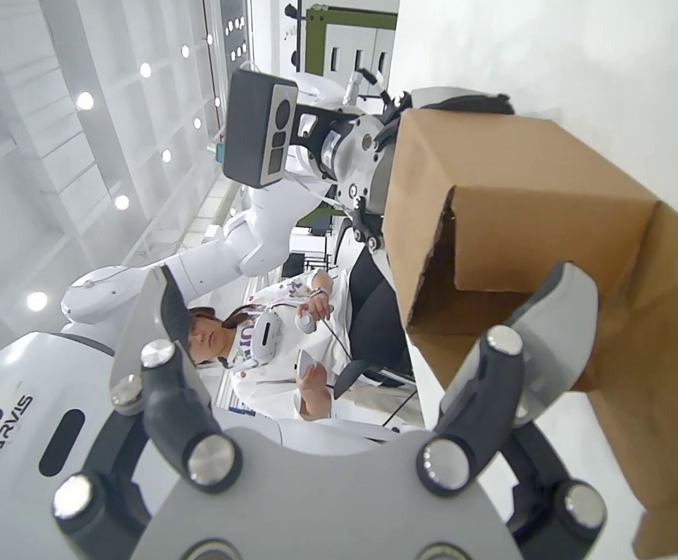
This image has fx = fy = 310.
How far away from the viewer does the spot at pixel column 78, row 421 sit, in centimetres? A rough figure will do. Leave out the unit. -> 35
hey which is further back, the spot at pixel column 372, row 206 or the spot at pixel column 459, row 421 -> spot at pixel column 372, row 206
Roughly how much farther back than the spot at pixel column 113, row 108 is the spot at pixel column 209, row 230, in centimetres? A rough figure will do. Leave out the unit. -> 179
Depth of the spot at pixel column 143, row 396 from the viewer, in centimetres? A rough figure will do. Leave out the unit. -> 7
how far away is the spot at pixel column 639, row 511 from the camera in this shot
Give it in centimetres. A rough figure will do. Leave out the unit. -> 11
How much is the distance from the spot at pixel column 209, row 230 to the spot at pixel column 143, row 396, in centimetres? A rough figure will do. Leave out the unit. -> 648
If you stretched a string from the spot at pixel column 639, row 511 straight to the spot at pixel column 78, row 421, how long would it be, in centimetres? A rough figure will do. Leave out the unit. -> 48
